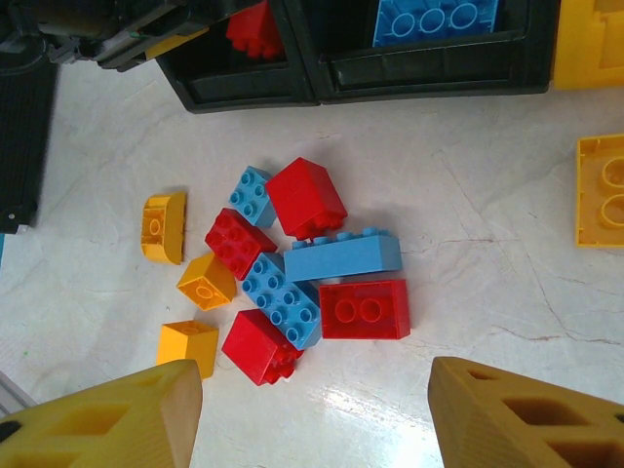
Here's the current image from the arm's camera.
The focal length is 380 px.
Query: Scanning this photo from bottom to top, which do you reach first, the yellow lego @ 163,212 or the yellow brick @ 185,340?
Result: the yellow brick
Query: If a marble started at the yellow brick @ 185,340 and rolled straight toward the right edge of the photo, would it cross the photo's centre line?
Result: yes
